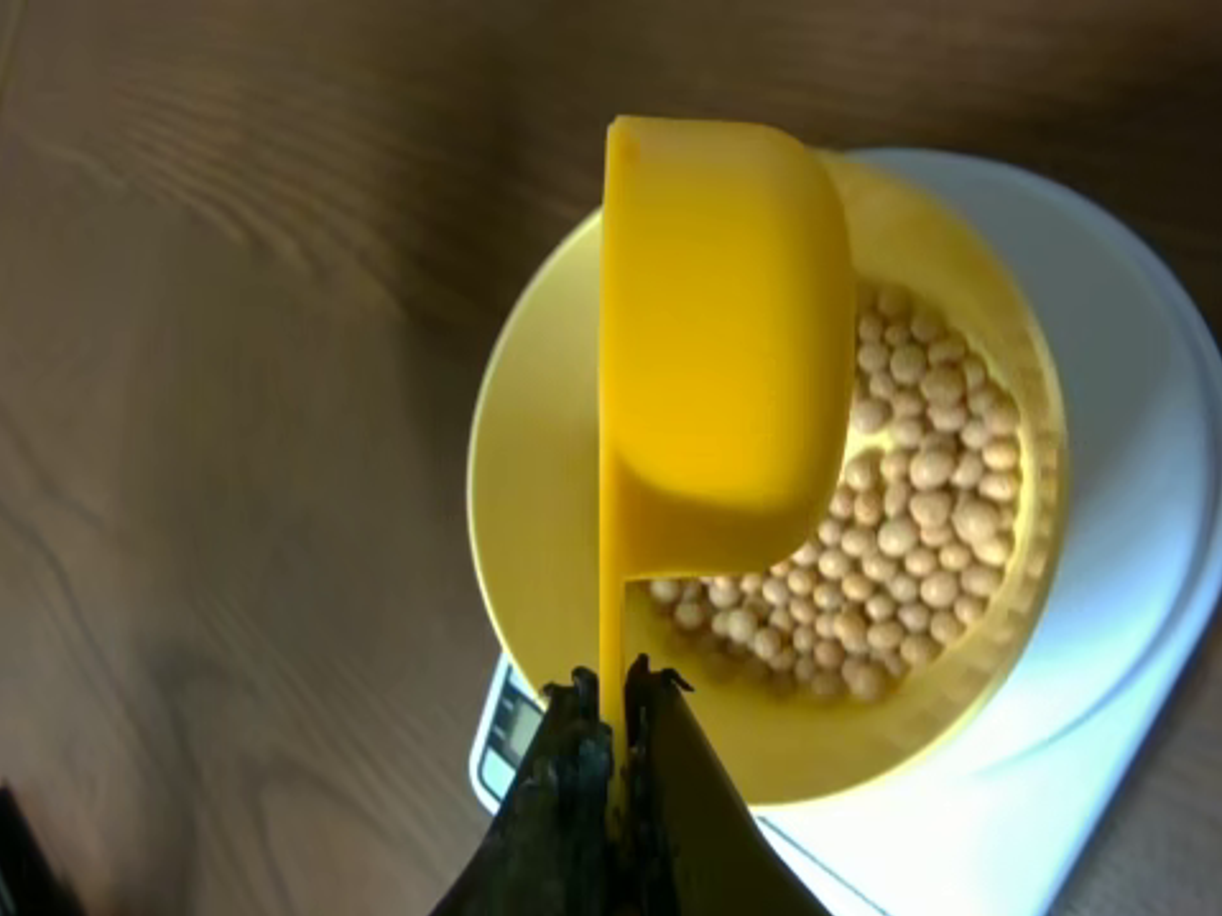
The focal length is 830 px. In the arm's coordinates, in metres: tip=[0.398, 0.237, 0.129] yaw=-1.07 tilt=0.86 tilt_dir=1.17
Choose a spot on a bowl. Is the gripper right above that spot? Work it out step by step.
Bowl: at (799, 748)
Where the gripper would land: (840, 708)
Gap right in the picture ≈ -0.005 m
Gap up in the picture ≈ -0.007 m
Picture right, in the arm's axes = (cos(yaw), sin(yaw)) = (cos(-1.07), sin(-1.07)) = (0.480, -0.877)
Picture up, in the arm's axes = (-sin(yaw), cos(yaw)) = (0.877, 0.480)
Move = gap right × picture right + gap up × picture up = -0.005 × (0.480, -0.877) + (-0.007) × (0.877, 0.480) = (-0.009, 0.001) m
Target = tip + move = (0.398, 0.237) + (-0.009, 0.001) = (0.389, 0.238) m
Length of the move = √((-0.009)² + 0.001²) = 0.009 m
Lined up (within 0.02 m)? 0.009 < 0.02, so yes
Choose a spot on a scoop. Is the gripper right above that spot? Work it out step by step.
Scoop: at (728, 294)
Where the gripper would land: (840, 708)
Gap right in the picture ≈ 0.019 m, ignoring height (the point only appears left of the landing spot because of the viewpoint)
Gap up in the picture ≈ 0.052 m
Picture right, in the arm's axes = (cos(yaw), sin(yaw)) = (cos(-1.07), sin(-1.07)) = (0.480, -0.877)
Picture up, in the arm's axes = (-sin(yaw), cos(yaw)) = (0.877, 0.480)
Move = gap right × picture right + gap up × picture up = 0.019 × (0.480, -0.877) + 0.052 × (0.877, 0.480) = (0.055, 0.008) m
Target = tip + move = (0.398, 0.237) + (0.055, 0.008) = (0.453, 0.245) m
Length of the move = √(0.055² + 0.008²) = 0.056 m
Lined up (within 0.02 m)? 0.056 ≥ 0.02, so no
